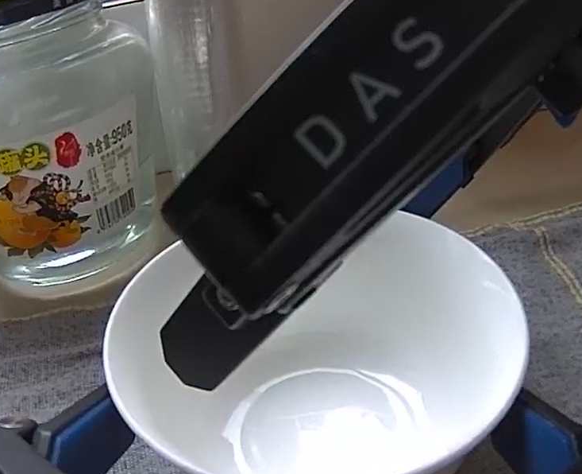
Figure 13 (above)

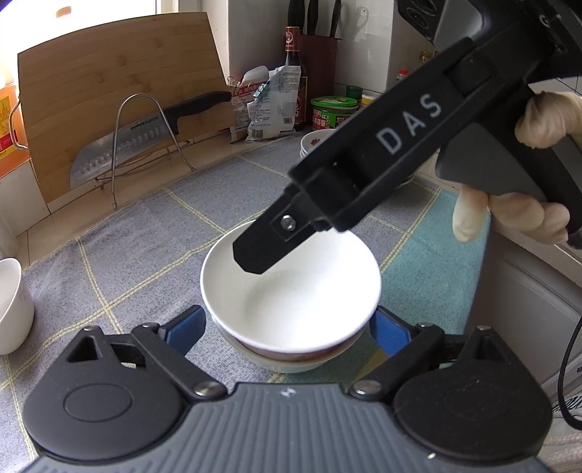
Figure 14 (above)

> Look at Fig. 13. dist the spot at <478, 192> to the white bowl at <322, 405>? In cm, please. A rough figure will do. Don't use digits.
Eighteen centimetres.
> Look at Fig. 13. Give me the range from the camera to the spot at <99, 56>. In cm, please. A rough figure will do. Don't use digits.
Twenty-three centimetres.
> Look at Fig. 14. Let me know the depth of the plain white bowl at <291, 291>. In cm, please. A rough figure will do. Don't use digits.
Eighteen centimetres.
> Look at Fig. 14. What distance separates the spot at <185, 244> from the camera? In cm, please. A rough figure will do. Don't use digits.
Twenty-eight centimetres.
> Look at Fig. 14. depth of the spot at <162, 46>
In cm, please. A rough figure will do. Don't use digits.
Thirty-two centimetres.
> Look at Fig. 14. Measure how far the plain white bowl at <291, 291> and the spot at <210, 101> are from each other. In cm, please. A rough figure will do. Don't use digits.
Thirty-six centimetres.
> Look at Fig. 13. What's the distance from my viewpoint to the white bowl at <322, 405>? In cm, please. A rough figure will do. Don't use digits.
Eighteen centimetres.
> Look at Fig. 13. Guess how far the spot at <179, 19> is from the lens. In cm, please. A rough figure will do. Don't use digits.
Twenty-six centimetres.
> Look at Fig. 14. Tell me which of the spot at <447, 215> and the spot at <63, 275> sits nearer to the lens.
The spot at <63, 275>.
